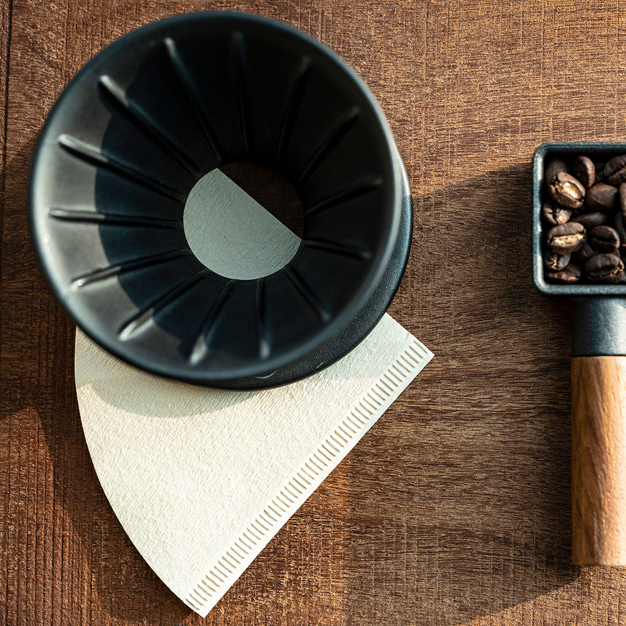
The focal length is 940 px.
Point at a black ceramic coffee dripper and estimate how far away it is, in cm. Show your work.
Pixel: (153, 176)
Edges: (65, 91), (378, 317)
Apparent size = √((378 - 65)² + (317 - 91)²) = 386 px
True size ≈ 11.0 cm
Distance from the camera = focal length × true size / apparent size = 940 × 11.0 / 386 = 26.8 cm
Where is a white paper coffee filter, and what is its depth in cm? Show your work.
Pixel: (228, 439)
Edges: (159, 577), (297, 239)
Apparent size = √((297 - 159)² + (577 - 239)²) = 365 px
True size ≈ 11.8 cm
Distance from the camera = focal length × true size / apparent size = 940 × 11.8 / 365 = 30.4 cm
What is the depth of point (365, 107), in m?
0.26
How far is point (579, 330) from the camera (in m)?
0.30
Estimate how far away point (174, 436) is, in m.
0.30
